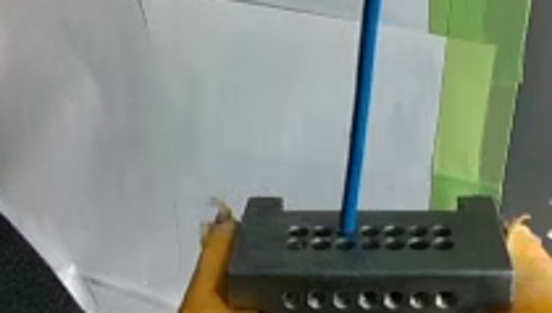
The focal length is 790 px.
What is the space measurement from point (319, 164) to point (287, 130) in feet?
0.093

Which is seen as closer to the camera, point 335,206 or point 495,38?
point 495,38

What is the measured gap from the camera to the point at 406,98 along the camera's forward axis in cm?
43.1

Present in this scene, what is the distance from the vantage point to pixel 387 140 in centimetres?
44.8

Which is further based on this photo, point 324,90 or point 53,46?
point 53,46

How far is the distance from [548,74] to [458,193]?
87 mm

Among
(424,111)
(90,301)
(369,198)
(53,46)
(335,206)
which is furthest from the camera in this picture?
(90,301)

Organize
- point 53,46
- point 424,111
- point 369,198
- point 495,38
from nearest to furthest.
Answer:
point 495,38 → point 424,111 → point 369,198 → point 53,46

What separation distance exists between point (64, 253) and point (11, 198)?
58mm

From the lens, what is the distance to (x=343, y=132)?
463mm

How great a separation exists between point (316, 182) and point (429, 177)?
7.7 cm

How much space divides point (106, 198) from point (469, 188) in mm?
277

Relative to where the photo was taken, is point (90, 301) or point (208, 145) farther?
point (90, 301)

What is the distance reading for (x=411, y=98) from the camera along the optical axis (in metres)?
0.430

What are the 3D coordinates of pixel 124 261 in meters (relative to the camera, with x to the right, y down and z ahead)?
(-0.113, 0.080, 0.616)

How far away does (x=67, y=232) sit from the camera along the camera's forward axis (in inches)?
24.75

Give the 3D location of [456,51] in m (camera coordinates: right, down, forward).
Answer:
(0.094, -0.055, 0.406)

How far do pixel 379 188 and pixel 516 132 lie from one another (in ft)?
0.300

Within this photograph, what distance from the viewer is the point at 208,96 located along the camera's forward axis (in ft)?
1.630

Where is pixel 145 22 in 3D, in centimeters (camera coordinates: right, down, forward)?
(-7.9, -8.2, 49.3)

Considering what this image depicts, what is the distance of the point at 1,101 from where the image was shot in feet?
1.910

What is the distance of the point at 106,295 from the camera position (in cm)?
64.8

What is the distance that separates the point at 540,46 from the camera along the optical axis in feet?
1.262
